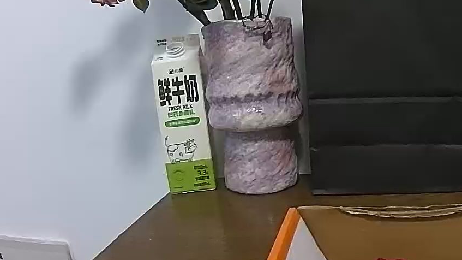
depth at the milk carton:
56.8 centimetres
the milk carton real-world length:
23.6 centimetres
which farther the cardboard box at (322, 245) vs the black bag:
The black bag
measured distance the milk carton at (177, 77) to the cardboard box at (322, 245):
36.1 centimetres
